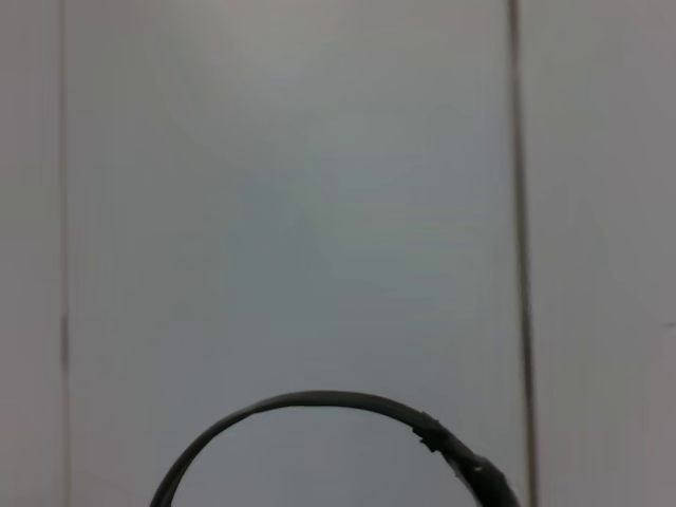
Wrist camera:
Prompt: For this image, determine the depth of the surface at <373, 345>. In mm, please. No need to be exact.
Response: 423 mm.

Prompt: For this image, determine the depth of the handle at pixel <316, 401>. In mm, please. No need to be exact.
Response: 442 mm.

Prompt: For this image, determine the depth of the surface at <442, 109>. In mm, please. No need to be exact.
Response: 408 mm.

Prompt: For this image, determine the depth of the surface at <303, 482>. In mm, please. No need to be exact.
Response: 444 mm.

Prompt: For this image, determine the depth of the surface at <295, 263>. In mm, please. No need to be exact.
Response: 453 mm.

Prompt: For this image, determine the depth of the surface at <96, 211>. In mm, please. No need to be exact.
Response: 539 mm.

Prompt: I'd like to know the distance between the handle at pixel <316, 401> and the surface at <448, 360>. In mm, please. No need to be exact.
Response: 101 mm.

